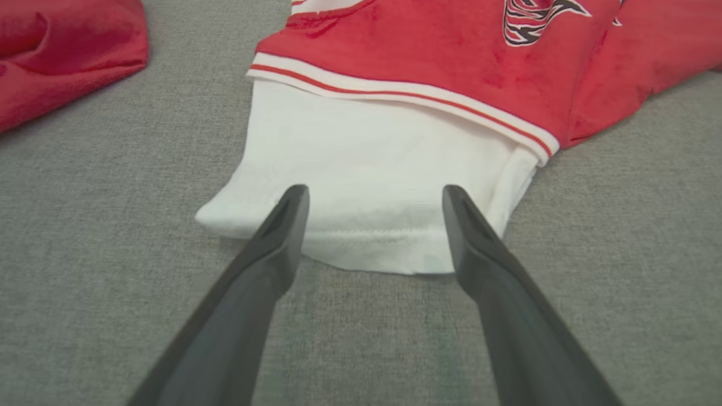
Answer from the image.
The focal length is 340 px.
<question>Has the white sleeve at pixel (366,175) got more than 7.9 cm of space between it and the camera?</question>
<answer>yes</answer>
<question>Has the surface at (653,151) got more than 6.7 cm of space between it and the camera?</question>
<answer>yes</answer>
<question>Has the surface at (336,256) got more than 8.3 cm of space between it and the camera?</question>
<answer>yes</answer>
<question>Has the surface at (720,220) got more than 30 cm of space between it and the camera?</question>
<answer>no</answer>
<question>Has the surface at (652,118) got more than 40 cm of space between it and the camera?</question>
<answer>no</answer>
